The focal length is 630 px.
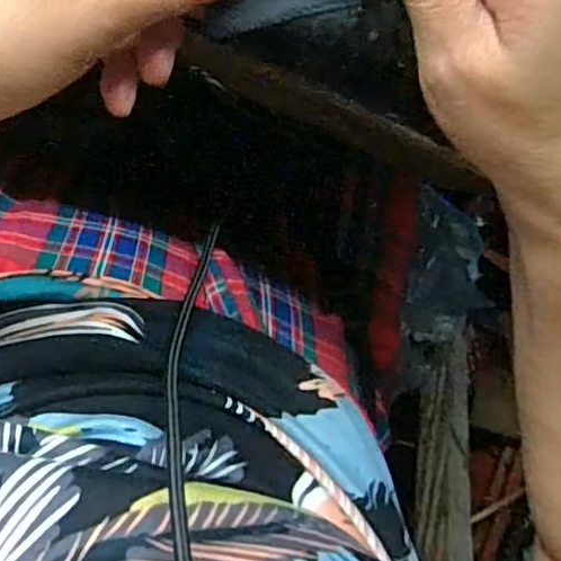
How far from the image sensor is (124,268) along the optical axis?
12.43 inches

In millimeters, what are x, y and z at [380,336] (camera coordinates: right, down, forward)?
(62, 33, 466)

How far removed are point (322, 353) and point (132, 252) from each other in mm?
115

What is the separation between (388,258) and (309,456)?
22.1 centimetres

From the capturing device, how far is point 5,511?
0.197 m

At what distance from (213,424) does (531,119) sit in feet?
0.535

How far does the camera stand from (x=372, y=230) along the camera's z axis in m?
0.480

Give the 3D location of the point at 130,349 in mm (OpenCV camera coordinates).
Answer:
(-62, 27, 259)

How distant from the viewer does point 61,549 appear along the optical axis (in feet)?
0.663

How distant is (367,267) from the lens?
1.547 feet

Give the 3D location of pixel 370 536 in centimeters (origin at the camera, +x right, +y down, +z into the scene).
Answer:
(3.4, 10.7, 31.5)

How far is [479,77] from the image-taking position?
192mm

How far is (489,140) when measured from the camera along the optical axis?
20.6 centimetres

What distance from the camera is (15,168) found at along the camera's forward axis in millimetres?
356

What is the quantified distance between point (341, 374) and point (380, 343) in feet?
0.334

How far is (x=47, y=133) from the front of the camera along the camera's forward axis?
364 mm
